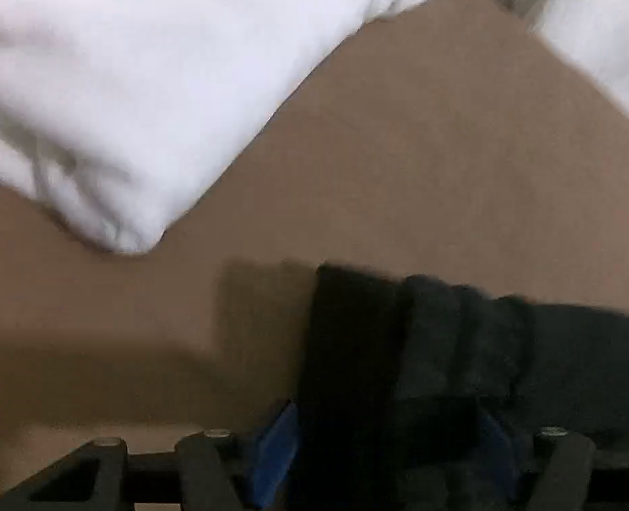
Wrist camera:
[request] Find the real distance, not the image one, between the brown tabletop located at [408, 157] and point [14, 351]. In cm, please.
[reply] 23 cm
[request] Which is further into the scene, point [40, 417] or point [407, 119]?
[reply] Point [407, 119]
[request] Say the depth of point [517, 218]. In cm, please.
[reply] 31 cm
